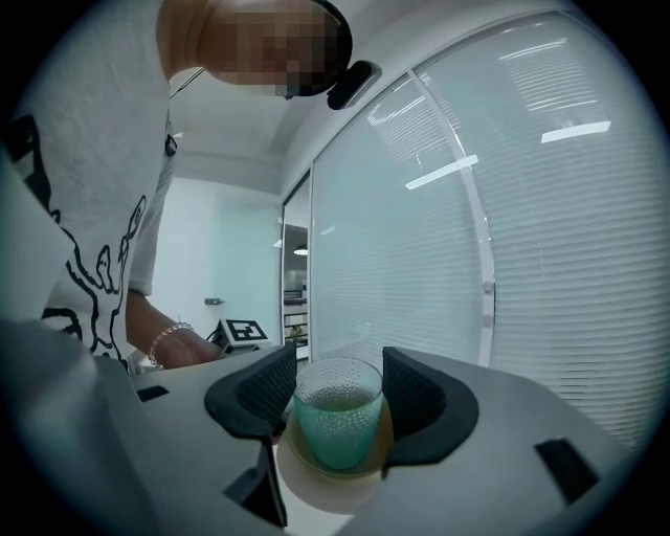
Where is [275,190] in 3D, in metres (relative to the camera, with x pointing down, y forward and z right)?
(-1.080, 1.972, -0.813)

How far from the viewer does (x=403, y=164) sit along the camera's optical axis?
591 mm

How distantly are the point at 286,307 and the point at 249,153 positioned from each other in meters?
2.287

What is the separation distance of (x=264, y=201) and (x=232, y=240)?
65.5cm

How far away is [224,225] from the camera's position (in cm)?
158.3

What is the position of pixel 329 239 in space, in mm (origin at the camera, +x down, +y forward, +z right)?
(-188, 1014, -35)

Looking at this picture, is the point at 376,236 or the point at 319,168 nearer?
the point at 376,236

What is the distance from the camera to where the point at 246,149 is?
5.844ft

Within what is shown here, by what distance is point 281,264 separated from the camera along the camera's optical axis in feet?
6.271

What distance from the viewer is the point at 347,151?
90.5cm

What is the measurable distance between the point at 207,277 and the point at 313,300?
1266 mm

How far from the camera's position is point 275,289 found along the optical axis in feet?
6.048

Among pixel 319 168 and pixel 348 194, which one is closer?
pixel 348 194

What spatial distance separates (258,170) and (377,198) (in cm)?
199.9

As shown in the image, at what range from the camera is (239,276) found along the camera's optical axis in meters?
1.630

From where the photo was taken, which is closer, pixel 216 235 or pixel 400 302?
pixel 400 302

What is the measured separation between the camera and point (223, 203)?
1.586 m
